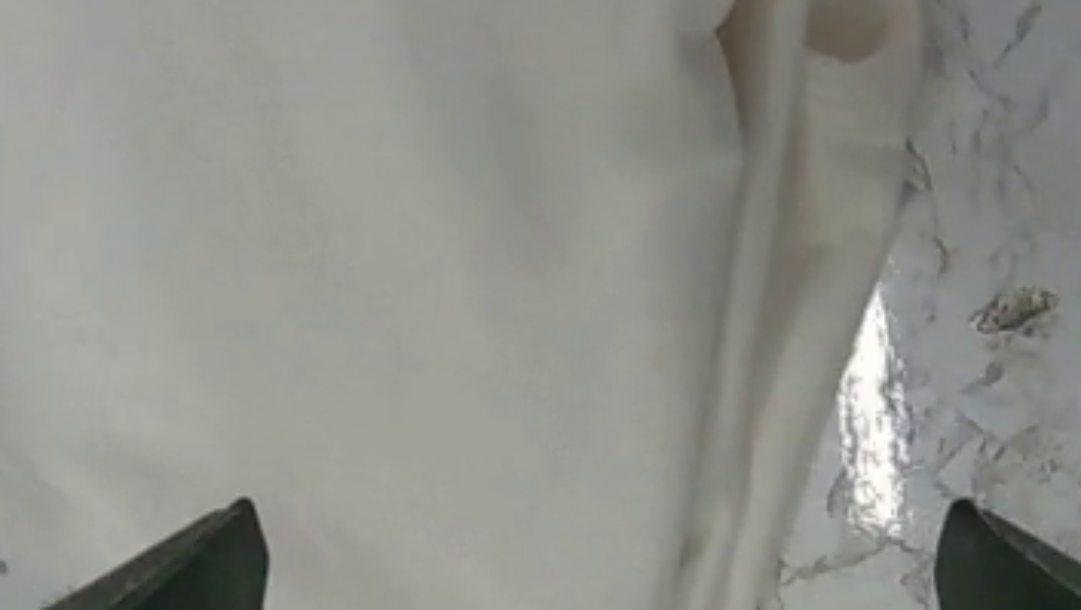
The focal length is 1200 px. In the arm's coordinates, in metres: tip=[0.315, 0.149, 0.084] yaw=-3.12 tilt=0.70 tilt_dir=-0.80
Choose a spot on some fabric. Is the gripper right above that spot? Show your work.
Fabric: at (396, 173)
Going straight down, the gripper lands at: (821, 351)
Error right in the picture ≈ -0.068 m
Error up in the picture ≈ 0.030 m
Picture right, in the arm's axes = (cos(yaw), sin(yaw)) = (cos(-3.12), sin(-3.12)) = (-1.000, -0.022)
Picture up, in the arm's axes = (-sin(yaw), cos(yaw)) = (0.022, -1.000)
Move = error right · picture right + error up · picture up = -0.068 · (-1.000, -0.022) + 0.030 · (0.022, -1.000) = (0.069, -0.029) m
New position = tip + move = (0.315, 0.149) + (0.069, -0.029) = (0.384, 0.120) m
Distance to move = √(0.069² + (-0.029)²) = 0.075 m
Lined up (within 0.02 m)? 0.075 ≥ 0.02, so no
